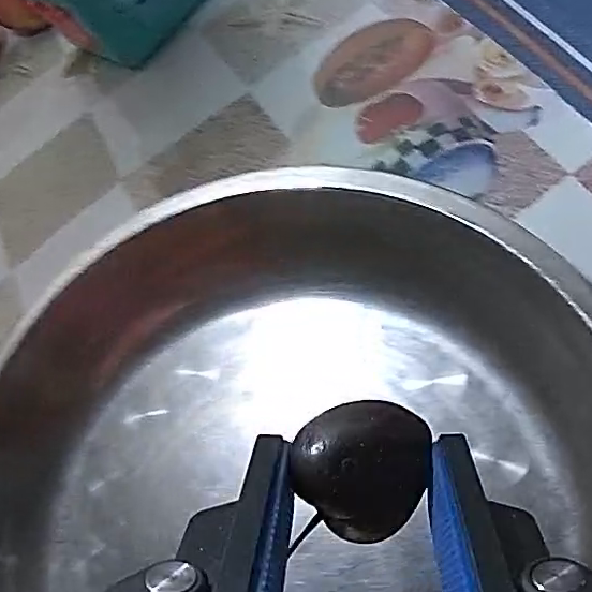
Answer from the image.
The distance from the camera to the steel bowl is 8.8 inches.
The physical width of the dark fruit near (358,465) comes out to 1.0 inches.
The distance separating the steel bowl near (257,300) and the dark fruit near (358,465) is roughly 4.6 inches.
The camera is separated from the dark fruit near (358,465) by 4.5 inches.
